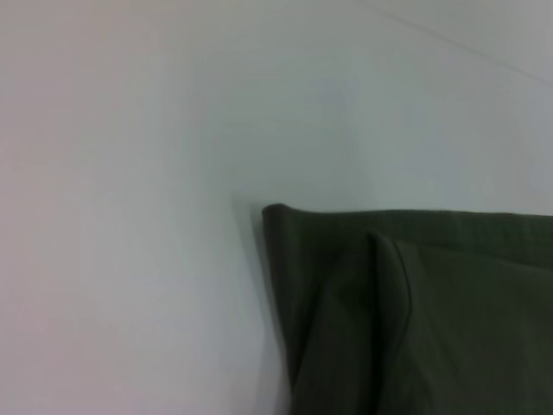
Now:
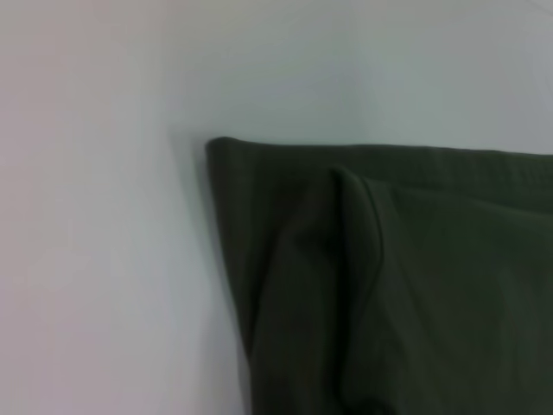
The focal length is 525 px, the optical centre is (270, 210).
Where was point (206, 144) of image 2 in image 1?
[263, 210]
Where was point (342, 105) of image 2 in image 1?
[372, 174]
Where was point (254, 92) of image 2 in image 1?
[298, 166]
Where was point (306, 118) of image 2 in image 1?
[342, 186]
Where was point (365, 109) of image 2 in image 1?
[392, 177]
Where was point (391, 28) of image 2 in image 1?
[412, 106]
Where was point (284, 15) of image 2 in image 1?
[321, 100]
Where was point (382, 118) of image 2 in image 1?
[407, 185]
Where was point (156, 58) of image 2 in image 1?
[220, 140]
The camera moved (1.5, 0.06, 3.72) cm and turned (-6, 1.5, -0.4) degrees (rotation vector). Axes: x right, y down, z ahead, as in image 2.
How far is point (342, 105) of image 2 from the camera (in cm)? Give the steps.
Match in image 1: (372, 174)
Lens distortion: small
Corrected for the turn = (372, 174) rotated by (6, -1.5, 0.4) degrees = (359, 119)
Disparity in x = 359 − 342 = 17 px
Pixels from centre = 359 − 270 = 89 px
Depth = (focal length × move right − pixels from centre × move ahead) ÷ disparity = (525 × 1.5 − 89 × 3.72) ÷ 17 = (787.5 − 331.08) ÷ 17 = 456.42 ÷ 17 = 26.8 cm
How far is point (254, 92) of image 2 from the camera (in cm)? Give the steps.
Match in image 1: (298, 166)
Lens distortion: small
Corrected for the turn = (298, 166) rotated by (6, -1.5, 0.4) degrees = (285, 110)
Disparity in x = 285 − 254 = 31 px
Pixels from centre = 285 − 270 = 15 px
Depth = (focal length × move right − pixels from centre × move ahead) ÷ disparity = (525 × 1.5 − 15 × 3.72) ÷ 31 = (787.5 − 55.8) ÷ 31 = 731.7 ÷ 31 = 23.6 cm
